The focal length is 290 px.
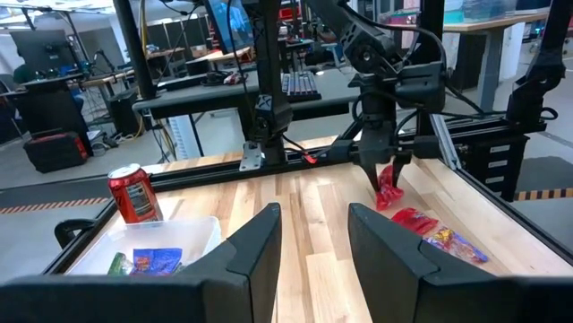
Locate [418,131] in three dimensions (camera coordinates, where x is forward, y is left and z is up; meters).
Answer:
(0.678, -0.303, 0.077)

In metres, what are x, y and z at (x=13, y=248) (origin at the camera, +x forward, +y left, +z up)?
(2.143, 2.050, -0.622)

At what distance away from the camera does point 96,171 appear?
327.2cm

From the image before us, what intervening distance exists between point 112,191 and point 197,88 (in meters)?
0.645

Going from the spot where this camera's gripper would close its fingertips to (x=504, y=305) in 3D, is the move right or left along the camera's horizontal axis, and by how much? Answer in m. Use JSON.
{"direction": "right", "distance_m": 0.019}

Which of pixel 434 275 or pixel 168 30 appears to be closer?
pixel 434 275

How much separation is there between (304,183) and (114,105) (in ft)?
13.714

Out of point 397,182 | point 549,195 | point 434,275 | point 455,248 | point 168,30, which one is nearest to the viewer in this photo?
point 434,275

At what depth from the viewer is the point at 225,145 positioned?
10.576ft

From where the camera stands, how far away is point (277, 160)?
27.21 inches

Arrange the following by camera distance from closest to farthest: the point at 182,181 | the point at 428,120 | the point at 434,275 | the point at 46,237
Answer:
the point at 434,275, the point at 428,120, the point at 182,181, the point at 46,237

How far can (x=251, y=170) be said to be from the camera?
683 millimetres

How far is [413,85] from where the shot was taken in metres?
0.441

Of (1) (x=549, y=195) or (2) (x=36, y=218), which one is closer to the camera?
(1) (x=549, y=195)

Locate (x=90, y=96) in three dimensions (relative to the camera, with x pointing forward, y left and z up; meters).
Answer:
(4.250, 2.930, 1.002)

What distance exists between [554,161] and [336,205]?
7.668 feet

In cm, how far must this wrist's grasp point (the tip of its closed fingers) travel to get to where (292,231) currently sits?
39.4

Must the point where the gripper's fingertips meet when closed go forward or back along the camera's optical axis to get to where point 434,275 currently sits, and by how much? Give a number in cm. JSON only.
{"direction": "back", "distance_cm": 5.2}

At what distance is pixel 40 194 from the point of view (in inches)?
116.80

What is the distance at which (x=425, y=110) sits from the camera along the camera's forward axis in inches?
17.51

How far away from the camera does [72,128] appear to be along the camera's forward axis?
365.6 centimetres

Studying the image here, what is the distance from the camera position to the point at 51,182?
319.9cm

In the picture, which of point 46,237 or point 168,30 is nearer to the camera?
point 46,237

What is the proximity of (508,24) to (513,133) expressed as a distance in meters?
1.556

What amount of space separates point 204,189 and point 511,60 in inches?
140.42

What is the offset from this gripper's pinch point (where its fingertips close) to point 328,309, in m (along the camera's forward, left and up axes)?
(0.239, -0.037, -0.155)
